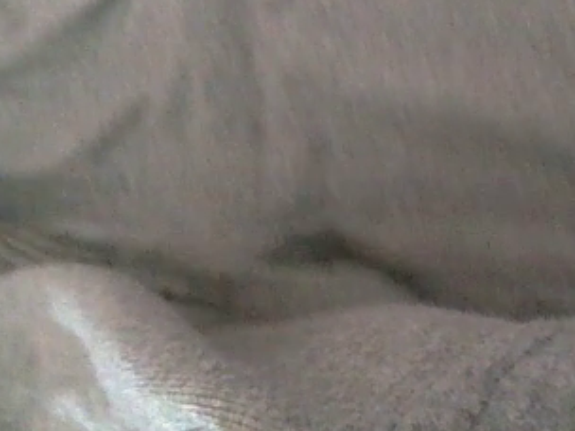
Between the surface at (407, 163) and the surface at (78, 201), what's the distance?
218 mm
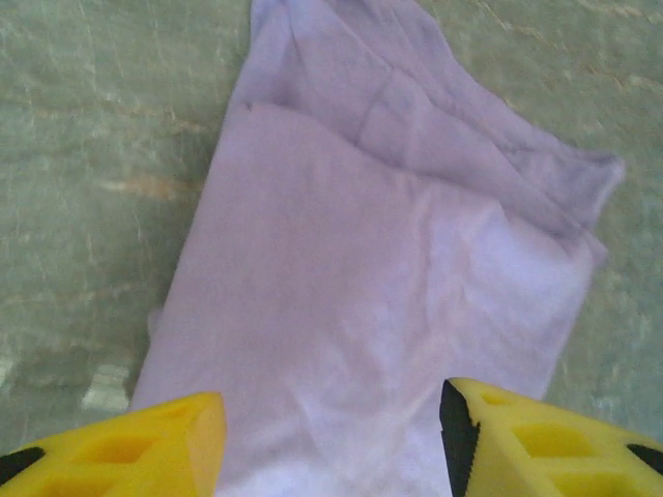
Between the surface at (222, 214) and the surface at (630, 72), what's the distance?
268 mm
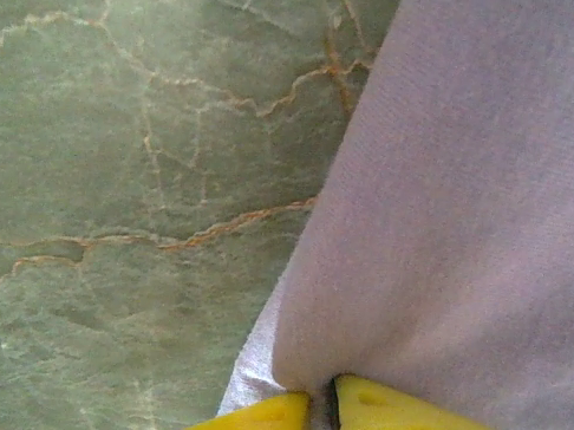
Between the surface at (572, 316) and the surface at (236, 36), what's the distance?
81 mm
